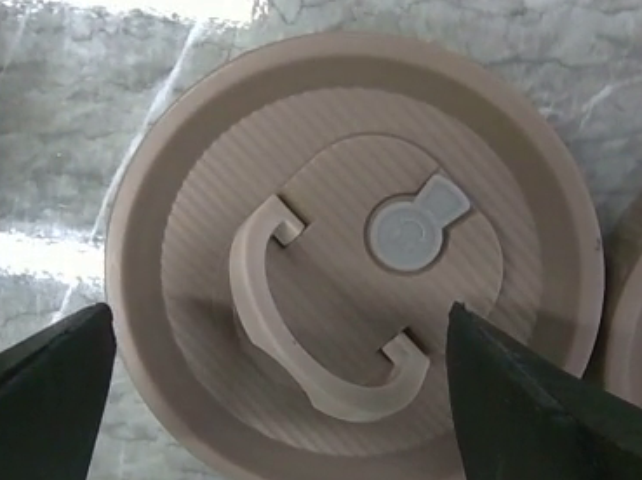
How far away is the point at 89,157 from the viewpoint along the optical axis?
17.6 cm

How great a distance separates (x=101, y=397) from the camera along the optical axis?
14.0cm

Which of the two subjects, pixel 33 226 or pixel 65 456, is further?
pixel 33 226

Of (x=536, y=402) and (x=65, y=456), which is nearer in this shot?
(x=536, y=402)

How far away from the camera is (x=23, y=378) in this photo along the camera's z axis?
4.01 inches

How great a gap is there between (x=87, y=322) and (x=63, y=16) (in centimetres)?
8.3

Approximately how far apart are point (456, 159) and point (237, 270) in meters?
0.06

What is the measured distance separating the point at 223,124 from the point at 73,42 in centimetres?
4.8

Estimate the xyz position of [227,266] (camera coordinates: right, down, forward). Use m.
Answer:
(-0.023, 0.006, 0.164)

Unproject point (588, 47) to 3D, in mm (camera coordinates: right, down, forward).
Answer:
(62, -45, 161)

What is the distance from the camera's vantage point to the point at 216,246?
0.16m

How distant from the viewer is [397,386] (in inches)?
6.27

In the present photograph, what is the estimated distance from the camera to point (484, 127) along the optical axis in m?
0.15

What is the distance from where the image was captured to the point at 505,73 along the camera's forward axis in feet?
0.54

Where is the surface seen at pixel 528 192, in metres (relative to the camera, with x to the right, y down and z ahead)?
(0.045, -0.010, 0.151)

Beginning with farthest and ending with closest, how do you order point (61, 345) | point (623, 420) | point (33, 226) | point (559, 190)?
point (33, 226)
point (559, 190)
point (61, 345)
point (623, 420)

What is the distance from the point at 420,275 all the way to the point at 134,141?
0.08m

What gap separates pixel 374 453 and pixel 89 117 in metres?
0.11

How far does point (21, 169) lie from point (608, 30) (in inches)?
5.90

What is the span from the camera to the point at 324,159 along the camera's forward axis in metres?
0.15

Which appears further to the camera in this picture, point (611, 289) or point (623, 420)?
point (611, 289)

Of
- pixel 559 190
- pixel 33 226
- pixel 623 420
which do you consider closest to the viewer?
pixel 623 420

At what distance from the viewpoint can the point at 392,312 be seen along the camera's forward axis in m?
0.16
